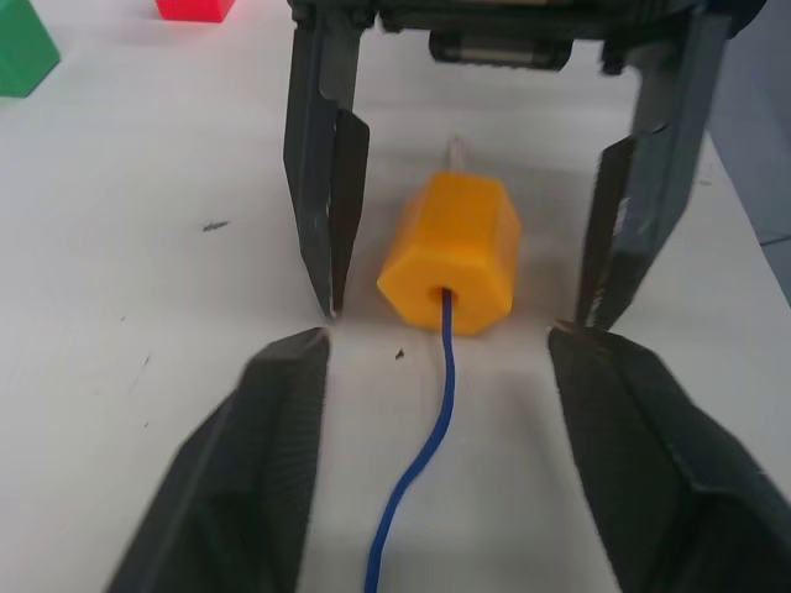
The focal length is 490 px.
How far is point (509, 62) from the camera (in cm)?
11.9
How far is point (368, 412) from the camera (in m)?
0.11
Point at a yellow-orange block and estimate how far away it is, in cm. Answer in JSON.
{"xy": [451, 253], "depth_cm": 10.2}
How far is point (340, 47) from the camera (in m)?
0.11
